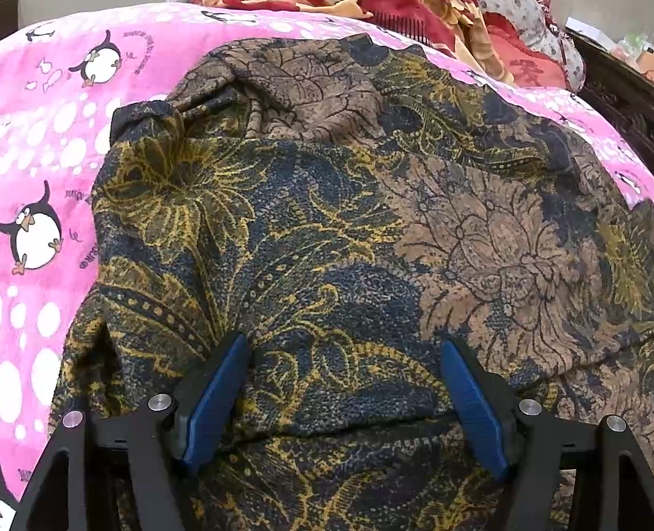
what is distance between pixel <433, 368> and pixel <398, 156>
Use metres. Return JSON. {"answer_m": 0.113}
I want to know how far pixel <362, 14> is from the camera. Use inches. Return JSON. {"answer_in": 13.5}
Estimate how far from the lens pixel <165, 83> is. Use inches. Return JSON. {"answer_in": 6.5}
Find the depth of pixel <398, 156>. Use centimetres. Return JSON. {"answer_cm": 16.7}
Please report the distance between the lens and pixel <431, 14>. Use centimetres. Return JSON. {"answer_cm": 53.7}
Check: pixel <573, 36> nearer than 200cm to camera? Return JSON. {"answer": true}
